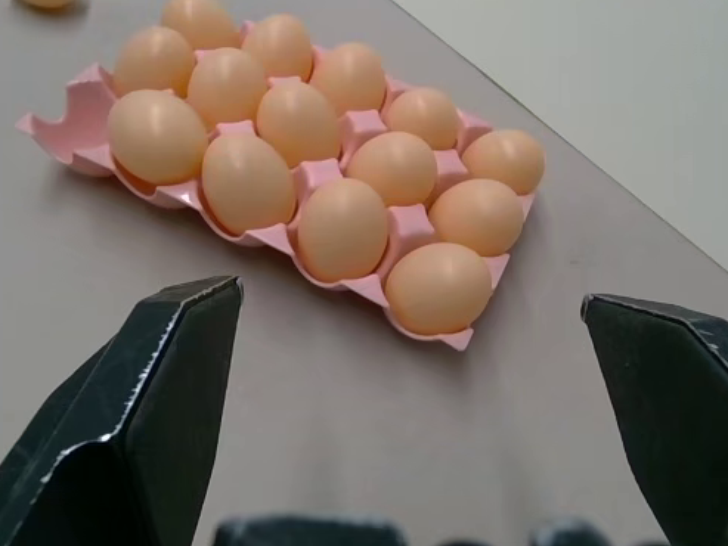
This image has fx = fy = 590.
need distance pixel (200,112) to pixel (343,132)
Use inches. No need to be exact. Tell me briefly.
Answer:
3 inches
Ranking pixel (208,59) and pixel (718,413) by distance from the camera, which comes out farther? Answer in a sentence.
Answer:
Pixel (208,59) is more distant.
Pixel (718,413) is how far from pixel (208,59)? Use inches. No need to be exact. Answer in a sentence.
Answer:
It's about 11 inches.
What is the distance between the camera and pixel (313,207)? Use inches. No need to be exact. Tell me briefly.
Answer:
About 10 inches.
